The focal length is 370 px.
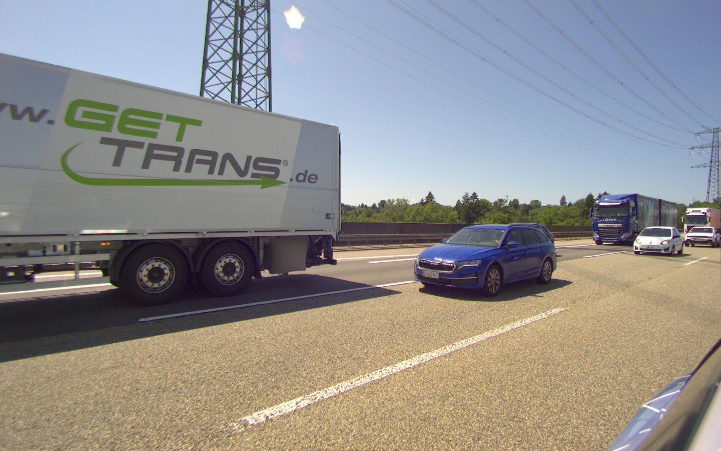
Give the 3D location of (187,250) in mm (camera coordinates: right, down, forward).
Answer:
(-3261, 555, 7253)

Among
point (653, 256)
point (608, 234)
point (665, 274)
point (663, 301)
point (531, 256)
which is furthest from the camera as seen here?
point (608, 234)

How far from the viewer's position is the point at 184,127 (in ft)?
21.8

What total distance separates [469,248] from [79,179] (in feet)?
23.2

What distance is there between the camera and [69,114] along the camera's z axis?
219 inches

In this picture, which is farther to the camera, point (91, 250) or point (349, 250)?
point (349, 250)

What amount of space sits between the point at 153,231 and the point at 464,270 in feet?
18.8

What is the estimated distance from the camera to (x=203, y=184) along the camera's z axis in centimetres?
685

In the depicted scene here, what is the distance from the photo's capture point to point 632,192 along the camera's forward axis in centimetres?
2906

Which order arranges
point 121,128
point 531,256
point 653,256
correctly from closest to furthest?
point 121,128 < point 531,256 < point 653,256

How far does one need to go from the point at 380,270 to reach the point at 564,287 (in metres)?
4.88

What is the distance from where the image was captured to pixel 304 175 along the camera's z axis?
8327 mm

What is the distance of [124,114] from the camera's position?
6.03 metres

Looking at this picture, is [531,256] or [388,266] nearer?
[531,256]

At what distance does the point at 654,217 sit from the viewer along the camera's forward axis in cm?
3158

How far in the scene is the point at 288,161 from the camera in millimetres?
7924

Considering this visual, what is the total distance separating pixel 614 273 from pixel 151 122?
500 inches

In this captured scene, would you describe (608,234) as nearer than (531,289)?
No

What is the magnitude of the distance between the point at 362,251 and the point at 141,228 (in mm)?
12833

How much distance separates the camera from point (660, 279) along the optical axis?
1026cm

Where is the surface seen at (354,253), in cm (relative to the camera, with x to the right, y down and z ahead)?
(-4, 143, 1733)

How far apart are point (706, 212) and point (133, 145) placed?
6745 centimetres

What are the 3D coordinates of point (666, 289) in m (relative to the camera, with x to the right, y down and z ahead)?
(7.09, 1.51, 8.51)
